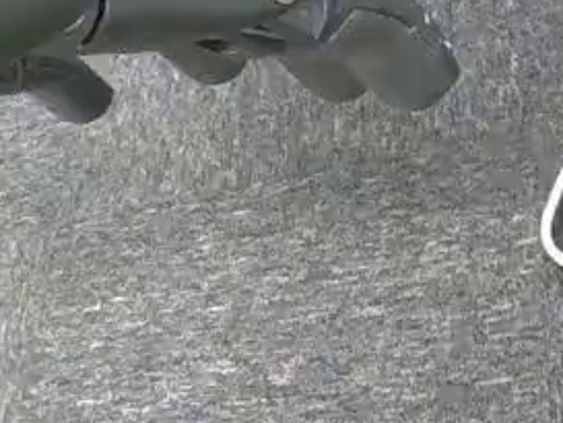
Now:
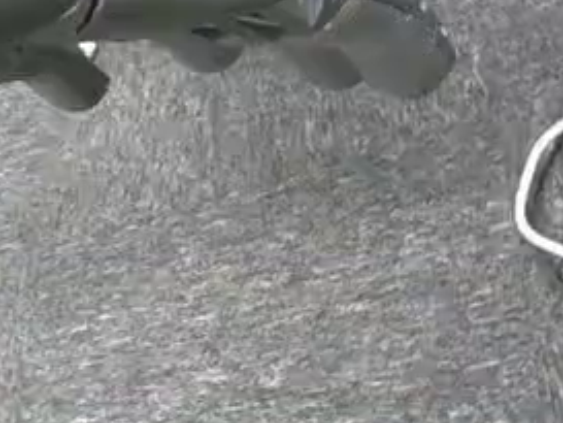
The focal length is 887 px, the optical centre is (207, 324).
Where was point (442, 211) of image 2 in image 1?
[466, 220]
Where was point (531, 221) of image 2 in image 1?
[556, 239]
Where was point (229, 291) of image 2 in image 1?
[245, 284]
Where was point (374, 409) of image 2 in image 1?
[381, 416]
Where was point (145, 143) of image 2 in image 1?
[171, 125]
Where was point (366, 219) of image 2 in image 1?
[388, 222]
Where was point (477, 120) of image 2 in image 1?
[509, 130]
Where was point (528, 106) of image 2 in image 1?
out of view
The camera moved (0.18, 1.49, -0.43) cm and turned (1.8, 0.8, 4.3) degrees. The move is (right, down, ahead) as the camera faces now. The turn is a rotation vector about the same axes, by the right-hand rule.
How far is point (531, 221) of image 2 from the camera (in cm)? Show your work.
Match in image 1: (556, 239)
Lens distortion: small
Without the rotation = (556, 239) rotated by (-1.8, -0.8, -4.3) degrees = (535, 242)
Shift in y = 242 - 221 = 21 px
Pixels from centre = 242 - 324 = -82 px
Depth = (focal length · move down - pixels from centre · move ahead) / shift = (887 · 1.49 - (-82) · (-0.43)) / 21 = (1321.63 - 35.26) / 21 = 1286.37 / 21 = 61.3 cm
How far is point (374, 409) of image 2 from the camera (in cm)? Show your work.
Match in image 1: (381, 416)
Lens distortion: small
Without the rotation = (381, 416) rotated by (-1.8, -0.8, -4.3) degrees = (376, 431)
Shift in y = 431 - 409 = 22 px
Pixels from centre = 431 - 324 = 107 px
Depth = (focal length · move down - pixels from centre · move ahead) / shift = (887 · 1.49 - 107 · (-0.43)) / 22 = (1321.63 - (-46.01)) / 22 = 1367.64 / 22 = 62.2 cm
